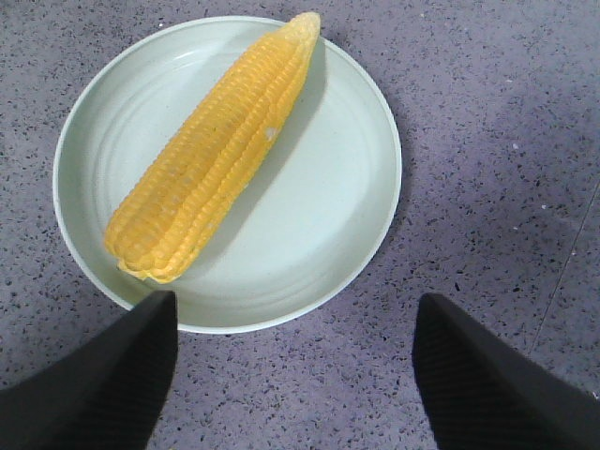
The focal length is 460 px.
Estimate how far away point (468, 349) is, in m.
0.088
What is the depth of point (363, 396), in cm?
24.7
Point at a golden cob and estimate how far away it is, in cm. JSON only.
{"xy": [159, 230], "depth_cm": 22.5}
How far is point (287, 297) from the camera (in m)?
0.249
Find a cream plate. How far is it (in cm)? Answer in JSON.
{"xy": [307, 225], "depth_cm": 27.2}
